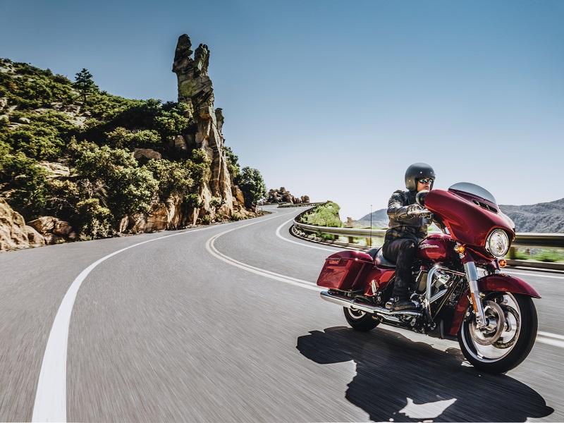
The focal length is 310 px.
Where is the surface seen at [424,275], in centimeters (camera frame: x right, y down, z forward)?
(136, 61, 301)

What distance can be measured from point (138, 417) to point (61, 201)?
71.8 feet

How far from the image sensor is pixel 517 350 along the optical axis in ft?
7.58

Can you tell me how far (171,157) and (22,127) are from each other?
1451 centimetres

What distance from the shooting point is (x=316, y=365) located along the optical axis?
2762mm

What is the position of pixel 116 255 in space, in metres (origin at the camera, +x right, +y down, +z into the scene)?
(-5.65, 1.50, 10.70)

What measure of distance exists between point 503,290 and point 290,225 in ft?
82.1

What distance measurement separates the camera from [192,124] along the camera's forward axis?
1676 inches

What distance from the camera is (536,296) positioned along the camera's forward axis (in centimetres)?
225

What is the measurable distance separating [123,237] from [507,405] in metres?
21.4

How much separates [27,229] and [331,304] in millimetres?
18091

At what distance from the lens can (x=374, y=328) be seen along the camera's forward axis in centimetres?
382

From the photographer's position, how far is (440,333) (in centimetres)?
273

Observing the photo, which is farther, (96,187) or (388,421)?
(96,187)

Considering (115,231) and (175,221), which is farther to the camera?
(175,221)

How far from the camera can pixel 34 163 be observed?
64.1ft

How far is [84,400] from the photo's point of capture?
7.29 feet

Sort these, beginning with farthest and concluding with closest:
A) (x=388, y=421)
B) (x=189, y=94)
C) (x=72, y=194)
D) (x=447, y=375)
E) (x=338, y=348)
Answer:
(x=189, y=94) > (x=72, y=194) > (x=338, y=348) > (x=447, y=375) > (x=388, y=421)

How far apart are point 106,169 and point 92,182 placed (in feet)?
4.15

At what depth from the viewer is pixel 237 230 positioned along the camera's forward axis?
2298 centimetres

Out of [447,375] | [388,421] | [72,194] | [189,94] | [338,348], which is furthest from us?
[189,94]

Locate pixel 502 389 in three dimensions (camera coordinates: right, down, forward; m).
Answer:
(1.60, 1.29, 2.27)

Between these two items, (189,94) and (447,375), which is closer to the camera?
(447,375)
